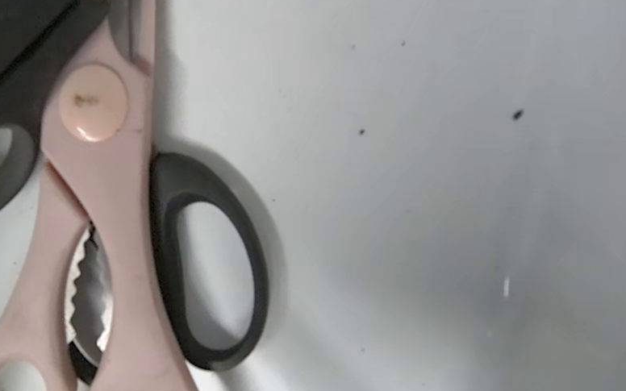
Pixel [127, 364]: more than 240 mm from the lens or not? no
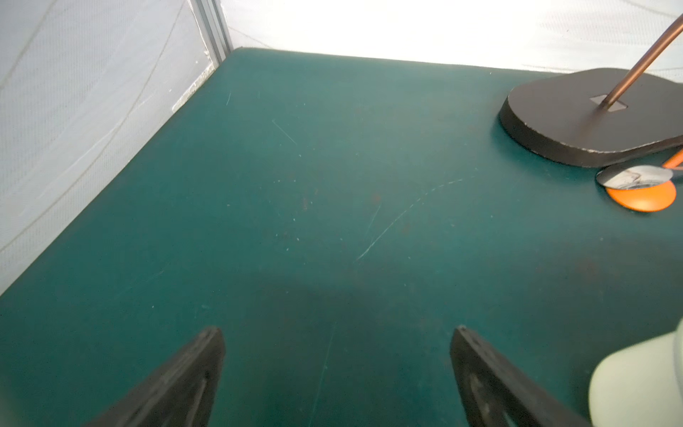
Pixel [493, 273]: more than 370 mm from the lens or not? no
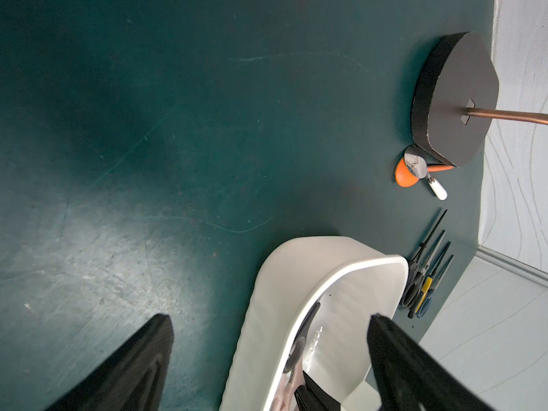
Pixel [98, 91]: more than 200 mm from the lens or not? no
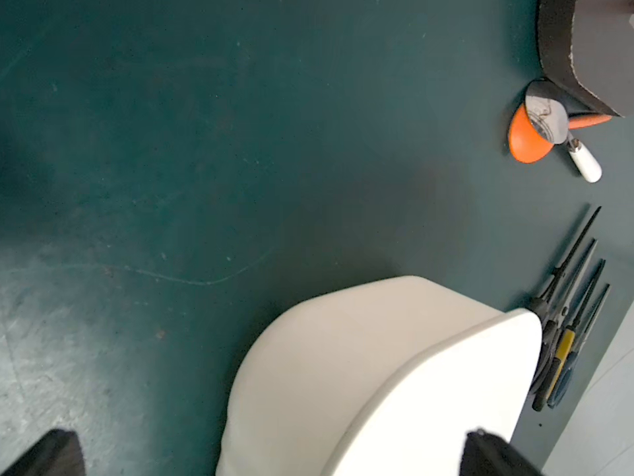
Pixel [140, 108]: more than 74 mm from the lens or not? yes
